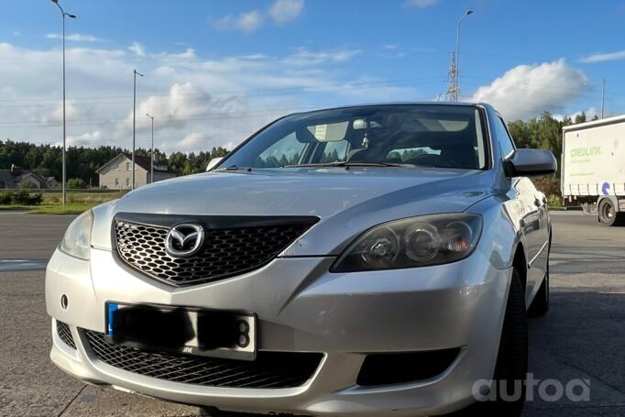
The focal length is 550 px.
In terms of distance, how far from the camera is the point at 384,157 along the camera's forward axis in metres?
3.16

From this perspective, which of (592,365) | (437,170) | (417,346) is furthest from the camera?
(592,365)

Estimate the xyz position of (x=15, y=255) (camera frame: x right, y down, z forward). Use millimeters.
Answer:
(-4787, 752, 8859)

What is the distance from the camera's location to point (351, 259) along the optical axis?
6.34 ft

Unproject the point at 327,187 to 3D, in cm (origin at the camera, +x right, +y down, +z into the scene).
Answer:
(6, -9, 226)

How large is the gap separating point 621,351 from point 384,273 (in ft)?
8.74

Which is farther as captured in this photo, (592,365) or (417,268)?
(592,365)

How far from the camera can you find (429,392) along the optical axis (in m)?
1.87

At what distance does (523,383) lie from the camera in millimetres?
2357

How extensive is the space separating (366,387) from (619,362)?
238 cm

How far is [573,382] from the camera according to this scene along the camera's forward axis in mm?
3076

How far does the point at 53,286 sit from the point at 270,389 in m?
1.12

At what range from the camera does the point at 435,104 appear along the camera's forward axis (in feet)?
12.2

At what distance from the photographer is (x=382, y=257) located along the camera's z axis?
1.94 m

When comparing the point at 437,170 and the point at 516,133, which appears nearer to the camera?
the point at 437,170

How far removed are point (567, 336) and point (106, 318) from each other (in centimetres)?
335

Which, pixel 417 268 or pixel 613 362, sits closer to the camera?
pixel 417 268

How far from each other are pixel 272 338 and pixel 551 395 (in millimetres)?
1780

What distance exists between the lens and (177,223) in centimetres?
209

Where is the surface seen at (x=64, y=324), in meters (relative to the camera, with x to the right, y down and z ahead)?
(-1.09, 0.51, 2.43)

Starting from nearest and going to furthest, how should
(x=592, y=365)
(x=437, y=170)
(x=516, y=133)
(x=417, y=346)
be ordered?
(x=417, y=346)
(x=437, y=170)
(x=592, y=365)
(x=516, y=133)

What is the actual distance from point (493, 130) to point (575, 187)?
63.5ft

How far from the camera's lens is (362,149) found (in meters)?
3.29
